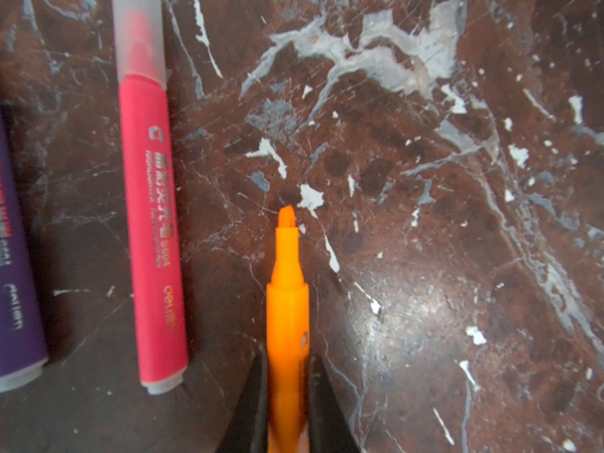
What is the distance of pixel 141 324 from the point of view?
83mm

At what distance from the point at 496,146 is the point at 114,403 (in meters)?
0.175

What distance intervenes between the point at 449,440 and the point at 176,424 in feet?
0.351

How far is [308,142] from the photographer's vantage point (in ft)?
0.321

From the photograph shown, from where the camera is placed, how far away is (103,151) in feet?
0.306

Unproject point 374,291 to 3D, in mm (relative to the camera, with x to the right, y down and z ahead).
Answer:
(28, 24, 100)

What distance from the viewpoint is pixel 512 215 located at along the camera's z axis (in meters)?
0.103

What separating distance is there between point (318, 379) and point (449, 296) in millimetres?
60

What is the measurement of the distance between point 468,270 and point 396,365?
0.045 m

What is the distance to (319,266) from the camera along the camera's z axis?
99 millimetres

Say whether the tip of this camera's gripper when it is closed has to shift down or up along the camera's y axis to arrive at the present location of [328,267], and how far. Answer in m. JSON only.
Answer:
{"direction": "up", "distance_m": 0.035}

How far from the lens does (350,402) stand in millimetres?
100

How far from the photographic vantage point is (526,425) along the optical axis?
0.105 m

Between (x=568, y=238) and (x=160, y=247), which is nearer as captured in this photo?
(x=160, y=247)

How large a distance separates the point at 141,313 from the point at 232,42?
9.8 centimetres

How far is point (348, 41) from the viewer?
98mm

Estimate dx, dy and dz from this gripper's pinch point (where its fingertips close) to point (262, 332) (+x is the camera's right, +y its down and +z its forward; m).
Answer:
(-0.010, -0.012, 0.002)

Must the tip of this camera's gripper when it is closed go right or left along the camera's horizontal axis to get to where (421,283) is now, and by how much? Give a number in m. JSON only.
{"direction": "right", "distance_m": 0.051}

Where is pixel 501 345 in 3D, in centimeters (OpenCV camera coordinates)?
(7.8, 4.4, 10.4)

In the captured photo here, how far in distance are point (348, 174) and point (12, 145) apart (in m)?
0.129

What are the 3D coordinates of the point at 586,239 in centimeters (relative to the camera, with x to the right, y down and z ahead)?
(11.1, 0.5, 10.5)

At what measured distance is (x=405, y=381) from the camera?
10.2 cm

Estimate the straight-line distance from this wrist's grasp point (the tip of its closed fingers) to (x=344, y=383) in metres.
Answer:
0.023
